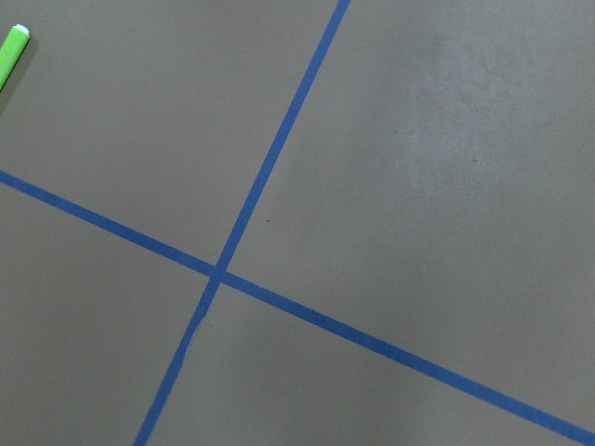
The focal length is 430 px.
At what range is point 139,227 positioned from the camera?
1.231 ft

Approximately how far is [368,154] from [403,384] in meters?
0.184

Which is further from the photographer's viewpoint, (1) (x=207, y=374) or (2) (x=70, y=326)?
(2) (x=70, y=326)

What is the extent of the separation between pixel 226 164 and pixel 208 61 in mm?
102

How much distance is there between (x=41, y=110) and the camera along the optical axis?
0.411 metres

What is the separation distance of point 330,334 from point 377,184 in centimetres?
12.7

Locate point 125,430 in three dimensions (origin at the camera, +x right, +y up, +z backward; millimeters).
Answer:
(-140, -170, -346)

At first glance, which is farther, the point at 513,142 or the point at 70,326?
the point at 70,326

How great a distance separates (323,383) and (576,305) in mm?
198

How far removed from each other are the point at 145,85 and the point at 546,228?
0.366 m

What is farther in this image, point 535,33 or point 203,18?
point 203,18

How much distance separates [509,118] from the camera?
35.0 centimetres

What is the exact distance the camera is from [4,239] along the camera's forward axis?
39.2 centimetres

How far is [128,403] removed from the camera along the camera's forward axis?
35.0 cm

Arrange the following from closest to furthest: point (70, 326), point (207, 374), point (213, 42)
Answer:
point (207, 374)
point (70, 326)
point (213, 42)

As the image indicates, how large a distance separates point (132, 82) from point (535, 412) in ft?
1.422

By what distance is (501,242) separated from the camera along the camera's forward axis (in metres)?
0.333

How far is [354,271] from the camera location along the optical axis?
0.344 m

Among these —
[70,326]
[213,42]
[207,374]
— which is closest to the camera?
[207,374]

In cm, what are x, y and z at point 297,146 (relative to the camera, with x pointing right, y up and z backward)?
(-0.1, 6.5, -36.9)

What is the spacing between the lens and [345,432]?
32.3cm

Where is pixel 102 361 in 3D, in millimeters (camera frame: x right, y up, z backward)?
(-163, -118, -359)

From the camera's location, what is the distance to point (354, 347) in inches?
13.11
